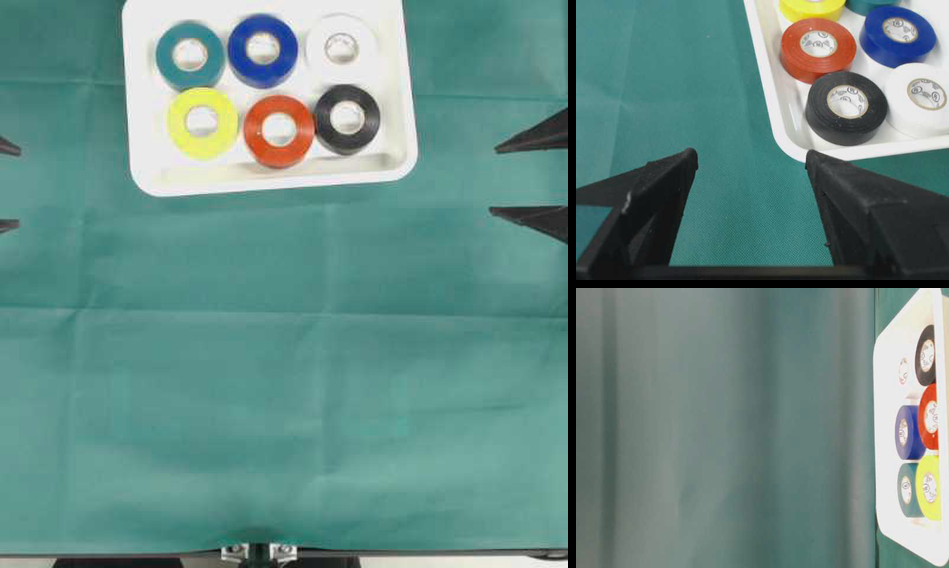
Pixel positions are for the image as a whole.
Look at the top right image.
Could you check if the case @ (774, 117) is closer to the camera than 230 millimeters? No.
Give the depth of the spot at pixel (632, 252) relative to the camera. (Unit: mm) Around 116 millimeters.
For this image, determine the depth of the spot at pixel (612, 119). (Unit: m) Around 0.339 meters.
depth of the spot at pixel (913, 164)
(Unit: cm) Around 33.1 centimeters.
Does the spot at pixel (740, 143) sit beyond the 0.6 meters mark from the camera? No.
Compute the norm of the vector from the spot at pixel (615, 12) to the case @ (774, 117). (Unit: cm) Around 23.6 centimeters.
